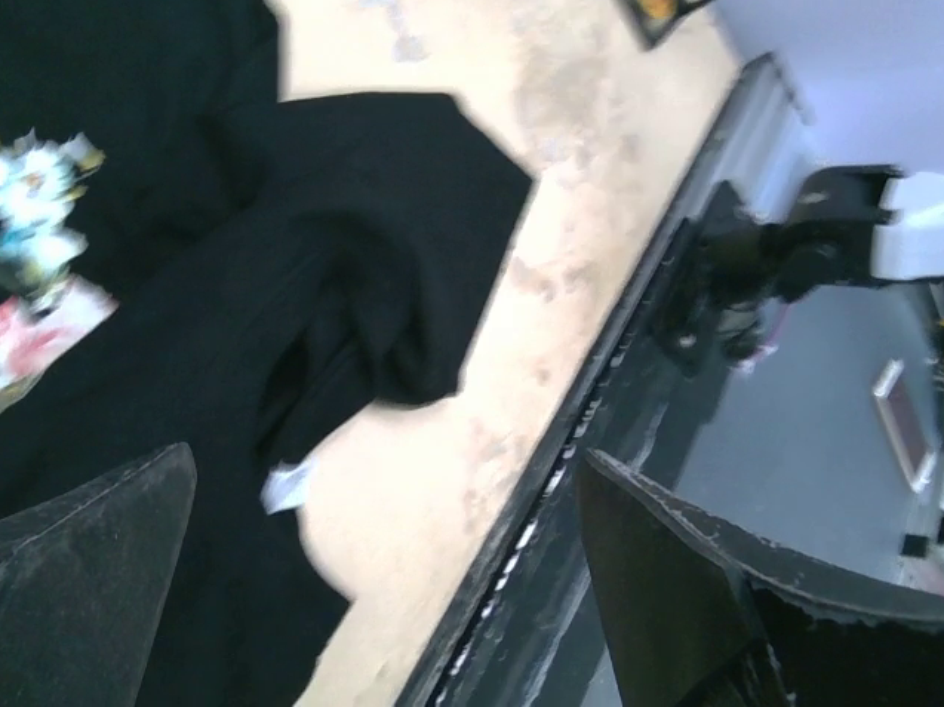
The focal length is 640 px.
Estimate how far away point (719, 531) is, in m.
0.094
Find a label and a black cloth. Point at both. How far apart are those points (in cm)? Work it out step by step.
Label: at (288, 483), depth ≈ 31.9 cm
Black cloth: at (343, 291), depth ≈ 31.7 cm
Difference across the image ≈ 10.0 cm
Depth difference = 31.9 - 31.7 = 0.2 cm
Straight-line distance = sqrt(difference across the image^2 + depth difference^2) = sqrt(10.0^2 + 0.2^2) = 10.0 cm
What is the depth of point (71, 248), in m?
0.293
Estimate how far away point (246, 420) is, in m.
0.296
